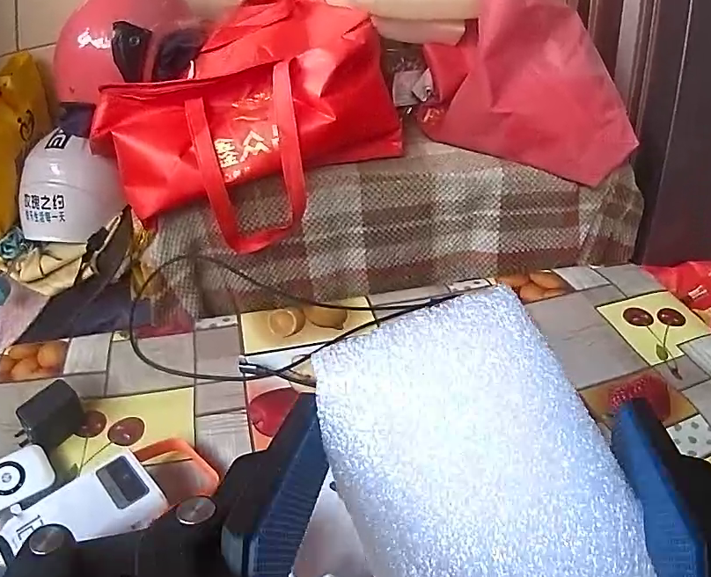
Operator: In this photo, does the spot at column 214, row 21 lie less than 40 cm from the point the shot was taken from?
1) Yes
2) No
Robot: 2)
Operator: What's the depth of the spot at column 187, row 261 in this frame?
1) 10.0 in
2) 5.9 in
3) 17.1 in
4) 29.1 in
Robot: 4)
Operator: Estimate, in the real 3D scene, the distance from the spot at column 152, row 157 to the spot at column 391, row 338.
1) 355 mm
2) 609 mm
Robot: 2)
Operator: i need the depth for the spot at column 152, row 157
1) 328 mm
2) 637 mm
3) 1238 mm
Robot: 2)
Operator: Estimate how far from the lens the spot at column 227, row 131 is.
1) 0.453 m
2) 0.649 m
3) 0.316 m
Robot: 2)
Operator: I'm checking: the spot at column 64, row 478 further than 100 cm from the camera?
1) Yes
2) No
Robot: 2)
